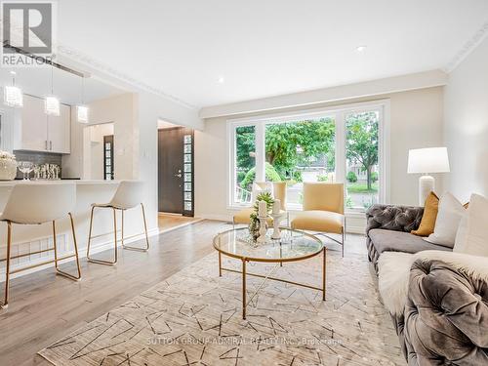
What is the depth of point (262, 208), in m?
2.271
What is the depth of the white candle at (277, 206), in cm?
228.3
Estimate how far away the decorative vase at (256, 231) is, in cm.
228.1
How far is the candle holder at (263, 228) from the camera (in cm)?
230.1
